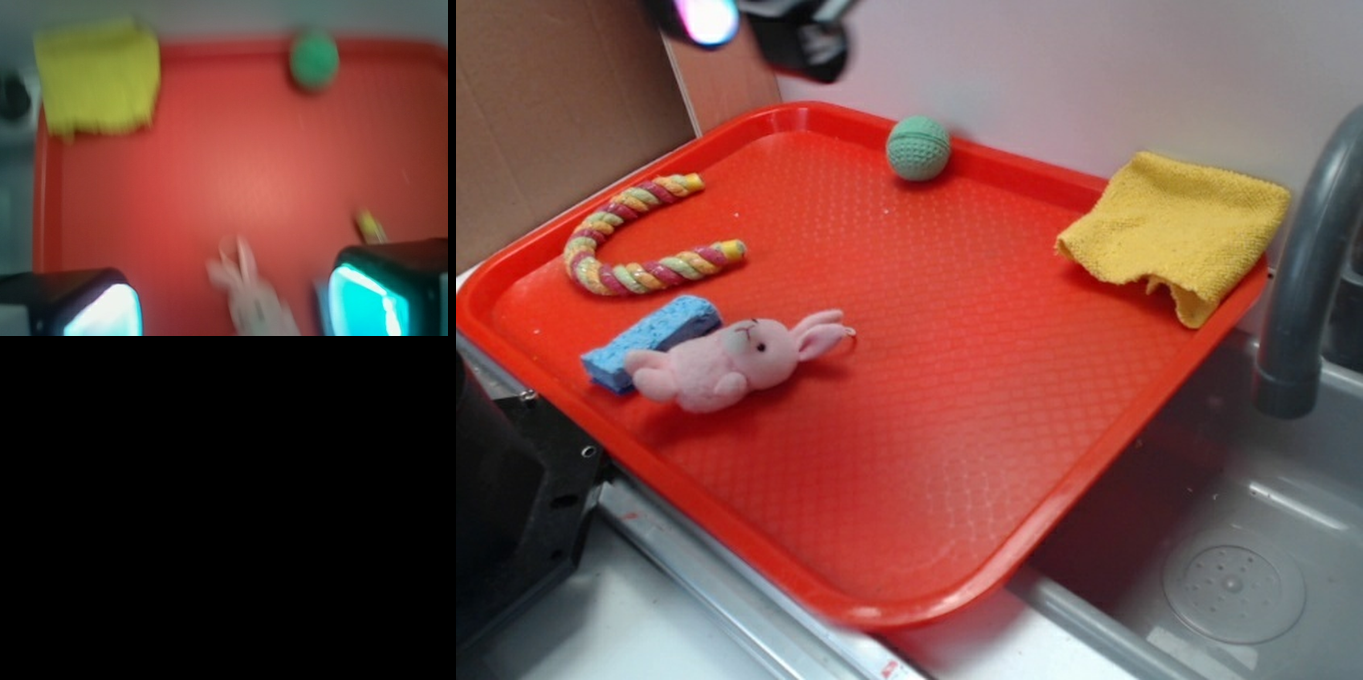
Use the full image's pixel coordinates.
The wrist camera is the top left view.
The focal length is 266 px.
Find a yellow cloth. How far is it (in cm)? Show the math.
Location: (97, 75)
Endpoints: (41, 88), (159, 69)
Apparent size = √((159 - 41)² + (88 - 69)²) = 120 px
True size ≈ 10.2 cm
Depth = focal length · true size / apparent size = 266 · 10.2 / 120 = 22.6 cm
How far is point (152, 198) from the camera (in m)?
0.222
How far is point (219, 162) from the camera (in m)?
0.227
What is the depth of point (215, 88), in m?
0.235
